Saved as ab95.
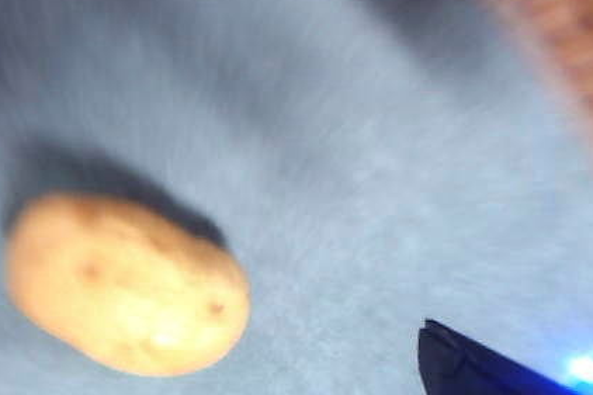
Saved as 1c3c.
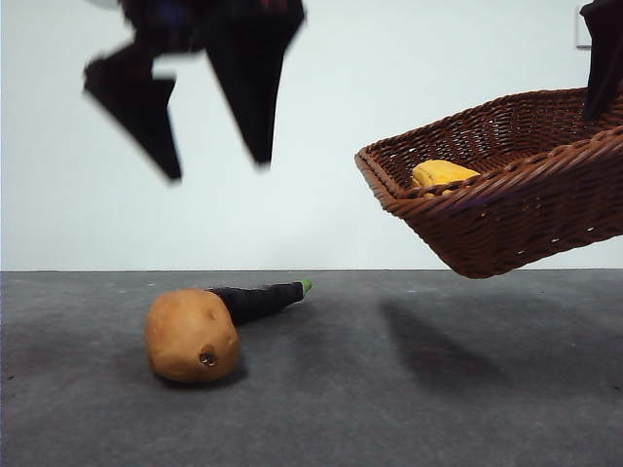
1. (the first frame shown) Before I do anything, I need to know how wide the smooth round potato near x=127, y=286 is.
approx. 57 mm
